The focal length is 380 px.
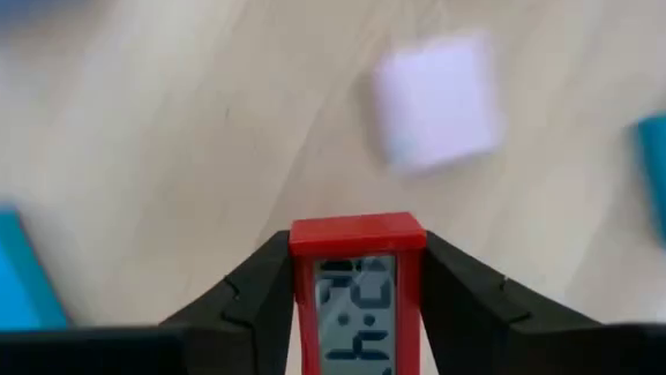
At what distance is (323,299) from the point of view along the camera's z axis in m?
0.090

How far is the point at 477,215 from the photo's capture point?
6.93 inches

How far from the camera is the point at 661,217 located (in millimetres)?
183

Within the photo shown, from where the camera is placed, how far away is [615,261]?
18.5cm

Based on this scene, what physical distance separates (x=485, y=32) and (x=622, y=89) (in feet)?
0.242

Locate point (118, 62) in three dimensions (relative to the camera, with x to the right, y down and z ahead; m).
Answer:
(-0.091, -0.053, 0.155)

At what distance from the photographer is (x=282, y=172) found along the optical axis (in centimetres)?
16.5

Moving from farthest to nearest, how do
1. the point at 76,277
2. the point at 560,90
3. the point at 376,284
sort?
1. the point at 560,90
2. the point at 76,277
3. the point at 376,284

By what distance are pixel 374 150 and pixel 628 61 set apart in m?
0.131

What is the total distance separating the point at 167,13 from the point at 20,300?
0.130 metres

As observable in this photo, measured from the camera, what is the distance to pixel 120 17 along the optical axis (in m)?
0.154

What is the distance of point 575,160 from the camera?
0.180m

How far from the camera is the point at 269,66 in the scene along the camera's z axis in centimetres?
16.2

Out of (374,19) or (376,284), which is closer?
(376,284)

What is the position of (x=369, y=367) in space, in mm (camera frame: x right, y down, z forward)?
(9, 45, 93)

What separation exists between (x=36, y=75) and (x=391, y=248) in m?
0.164

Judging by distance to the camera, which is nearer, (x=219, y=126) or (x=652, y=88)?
(x=219, y=126)

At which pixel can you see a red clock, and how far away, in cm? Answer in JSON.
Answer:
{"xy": [358, 308], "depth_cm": 9.1}
